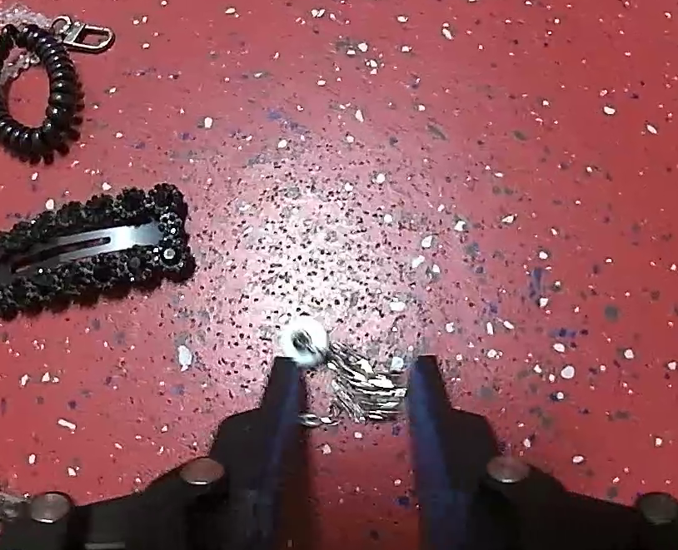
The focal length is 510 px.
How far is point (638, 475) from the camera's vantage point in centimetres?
12.1

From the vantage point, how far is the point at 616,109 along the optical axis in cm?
15.3

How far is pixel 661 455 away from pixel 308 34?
0.18 meters

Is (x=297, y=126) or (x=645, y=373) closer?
(x=645, y=373)

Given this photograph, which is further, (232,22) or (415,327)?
(232,22)

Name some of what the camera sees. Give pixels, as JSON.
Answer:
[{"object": "silver charm chain", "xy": [357, 380]}]

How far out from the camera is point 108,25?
16.9cm

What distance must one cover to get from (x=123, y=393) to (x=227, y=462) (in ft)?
0.21

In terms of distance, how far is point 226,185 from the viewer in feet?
0.48

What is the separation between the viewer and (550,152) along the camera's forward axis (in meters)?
0.15

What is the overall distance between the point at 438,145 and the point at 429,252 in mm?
35

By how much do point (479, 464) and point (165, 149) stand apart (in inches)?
5.04

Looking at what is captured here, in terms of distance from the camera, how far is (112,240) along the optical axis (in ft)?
0.45

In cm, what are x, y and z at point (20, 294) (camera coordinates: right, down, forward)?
(-9.5, 0.7, 13.2)

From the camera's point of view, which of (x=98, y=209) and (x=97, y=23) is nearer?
(x=98, y=209)

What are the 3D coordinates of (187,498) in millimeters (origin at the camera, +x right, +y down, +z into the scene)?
(-23, 34, 71)

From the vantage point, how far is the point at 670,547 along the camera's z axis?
0.175ft

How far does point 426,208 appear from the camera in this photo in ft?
0.47
